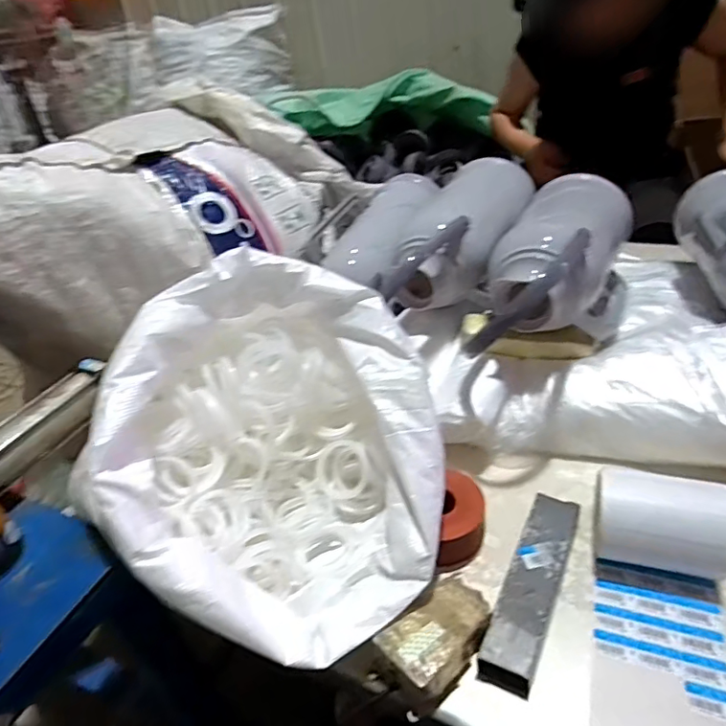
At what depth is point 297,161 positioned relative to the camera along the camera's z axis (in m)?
0.97

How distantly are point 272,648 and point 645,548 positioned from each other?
35.4 centimetres

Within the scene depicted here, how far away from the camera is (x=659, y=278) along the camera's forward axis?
846 mm

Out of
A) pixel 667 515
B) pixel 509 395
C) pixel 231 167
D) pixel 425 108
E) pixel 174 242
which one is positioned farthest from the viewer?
pixel 425 108

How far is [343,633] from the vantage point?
473 mm

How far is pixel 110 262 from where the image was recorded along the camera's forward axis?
0.74 meters

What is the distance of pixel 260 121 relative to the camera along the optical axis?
0.93m

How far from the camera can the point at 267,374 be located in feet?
1.99

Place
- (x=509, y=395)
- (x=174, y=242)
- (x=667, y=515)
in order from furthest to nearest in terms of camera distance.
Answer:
(x=174, y=242) > (x=509, y=395) > (x=667, y=515)

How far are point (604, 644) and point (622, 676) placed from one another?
29mm

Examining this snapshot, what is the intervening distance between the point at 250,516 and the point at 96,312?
384mm

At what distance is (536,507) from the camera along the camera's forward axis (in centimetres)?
58.8

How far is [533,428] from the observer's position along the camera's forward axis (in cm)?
66.0

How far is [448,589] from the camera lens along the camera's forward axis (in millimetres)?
517

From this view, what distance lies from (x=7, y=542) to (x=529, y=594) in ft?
1.77

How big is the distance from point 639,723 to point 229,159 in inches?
34.95

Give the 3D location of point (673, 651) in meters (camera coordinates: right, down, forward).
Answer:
(0.275, 0.255, 0.472)

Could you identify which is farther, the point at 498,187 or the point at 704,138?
the point at 704,138

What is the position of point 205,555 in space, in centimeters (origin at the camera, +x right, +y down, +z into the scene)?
(-14.1, 17.2, 47.9)

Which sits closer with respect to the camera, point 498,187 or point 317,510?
point 317,510

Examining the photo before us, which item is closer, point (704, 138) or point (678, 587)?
point (678, 587)

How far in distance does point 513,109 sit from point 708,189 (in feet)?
2.47

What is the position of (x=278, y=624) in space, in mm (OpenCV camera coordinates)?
(-75, 233, 475)
